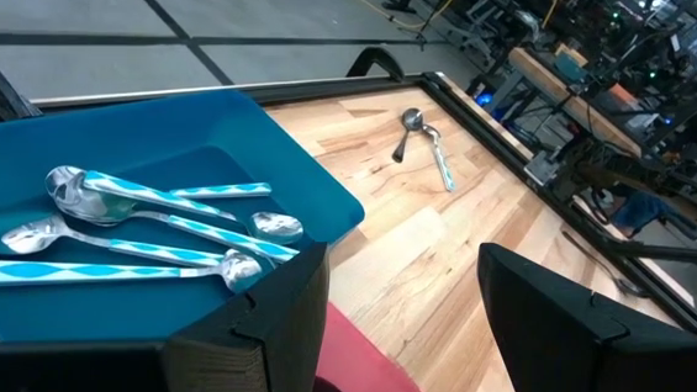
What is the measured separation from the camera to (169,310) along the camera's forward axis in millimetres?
290

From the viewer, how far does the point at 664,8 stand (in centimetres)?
358.7

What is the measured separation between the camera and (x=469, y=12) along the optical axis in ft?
15.63

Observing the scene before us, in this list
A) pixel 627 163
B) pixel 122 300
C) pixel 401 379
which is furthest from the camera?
pixel 627 163

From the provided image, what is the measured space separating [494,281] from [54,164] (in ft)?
1.05

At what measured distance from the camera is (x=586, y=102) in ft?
6.23

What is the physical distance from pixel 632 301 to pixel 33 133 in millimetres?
832

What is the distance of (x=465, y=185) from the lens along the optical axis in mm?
655

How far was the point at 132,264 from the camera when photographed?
298mm

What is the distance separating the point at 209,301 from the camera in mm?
308

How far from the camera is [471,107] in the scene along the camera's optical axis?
2.960 feet

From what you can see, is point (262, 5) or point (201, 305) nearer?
point (201, 305)

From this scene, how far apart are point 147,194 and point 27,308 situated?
0.10 metres

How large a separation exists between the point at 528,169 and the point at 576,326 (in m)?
0.82

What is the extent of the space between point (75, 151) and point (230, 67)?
202.2 centimetres

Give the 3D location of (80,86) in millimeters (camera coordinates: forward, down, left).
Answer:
(1557, -417, 1018)

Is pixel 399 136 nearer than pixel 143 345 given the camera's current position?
No

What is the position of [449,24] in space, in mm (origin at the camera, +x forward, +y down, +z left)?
(5033, -2213, -1305)

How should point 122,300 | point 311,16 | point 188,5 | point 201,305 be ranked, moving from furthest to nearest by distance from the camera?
point 311,16 → point 188,5 → point 201,305 → point 122,300

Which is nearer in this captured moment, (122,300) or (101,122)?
(122,300)

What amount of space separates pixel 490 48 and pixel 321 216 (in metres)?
5.10

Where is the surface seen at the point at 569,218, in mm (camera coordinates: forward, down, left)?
(758, 45, -433)

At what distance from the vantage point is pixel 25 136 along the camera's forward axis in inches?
10.46
